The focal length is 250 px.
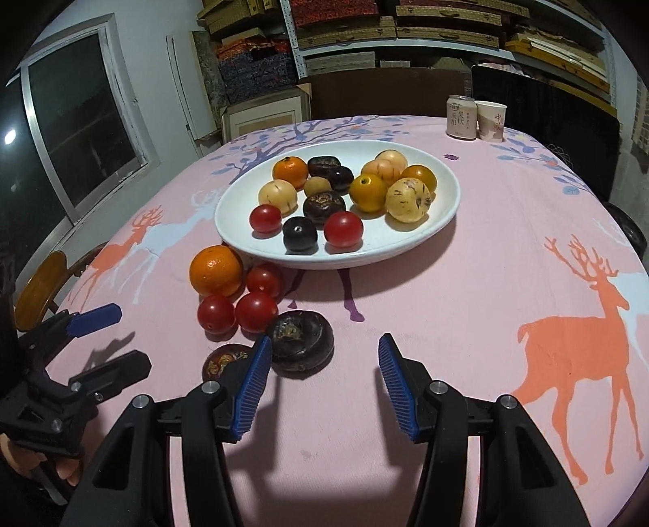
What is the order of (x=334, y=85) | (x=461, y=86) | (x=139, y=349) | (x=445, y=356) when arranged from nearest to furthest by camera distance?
(x=445, y=356) → (x=139, y=349) → (x=461, y=86) → (x=334, y=85)

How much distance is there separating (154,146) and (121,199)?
365 millimetres

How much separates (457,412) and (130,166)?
1.635m

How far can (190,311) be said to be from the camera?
7.82 inches

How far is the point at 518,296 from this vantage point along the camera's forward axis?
150mm

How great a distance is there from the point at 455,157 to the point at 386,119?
27.3 centimetres

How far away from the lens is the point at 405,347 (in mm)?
148

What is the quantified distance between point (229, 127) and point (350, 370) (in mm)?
1720

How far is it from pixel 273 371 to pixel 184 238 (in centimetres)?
23.2

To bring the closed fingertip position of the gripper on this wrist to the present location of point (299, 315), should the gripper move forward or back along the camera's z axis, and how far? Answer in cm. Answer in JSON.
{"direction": "forward", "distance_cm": 2.4}

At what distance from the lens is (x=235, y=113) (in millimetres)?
1283

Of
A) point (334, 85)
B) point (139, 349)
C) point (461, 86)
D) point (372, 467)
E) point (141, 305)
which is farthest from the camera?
point (334, 85)

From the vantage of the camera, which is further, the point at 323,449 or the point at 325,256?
the point at 325,256

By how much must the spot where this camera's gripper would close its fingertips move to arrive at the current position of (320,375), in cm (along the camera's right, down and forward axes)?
(-0.5, 2.4, 1.6)

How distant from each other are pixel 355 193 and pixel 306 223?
0.193ft

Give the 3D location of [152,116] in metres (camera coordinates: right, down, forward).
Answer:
(-0.991, -0.913, 0.945)

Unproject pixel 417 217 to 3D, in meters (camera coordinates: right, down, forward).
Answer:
(0.078, -0.050, 0.201)

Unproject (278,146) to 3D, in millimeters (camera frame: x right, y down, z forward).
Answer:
(-102, -278, 477)

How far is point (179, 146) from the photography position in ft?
3.911

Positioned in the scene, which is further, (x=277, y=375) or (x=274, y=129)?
(x=274, y=129)

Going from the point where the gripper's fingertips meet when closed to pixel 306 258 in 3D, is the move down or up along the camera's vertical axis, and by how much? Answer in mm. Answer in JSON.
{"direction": "up", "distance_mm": 49}

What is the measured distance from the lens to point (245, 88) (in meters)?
1.264

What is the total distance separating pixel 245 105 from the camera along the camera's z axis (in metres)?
1.254

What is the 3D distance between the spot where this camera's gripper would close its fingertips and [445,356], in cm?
7.4

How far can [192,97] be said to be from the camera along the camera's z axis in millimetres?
1112

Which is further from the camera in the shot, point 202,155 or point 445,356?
point 202,155

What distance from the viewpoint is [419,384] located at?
80 millimetres
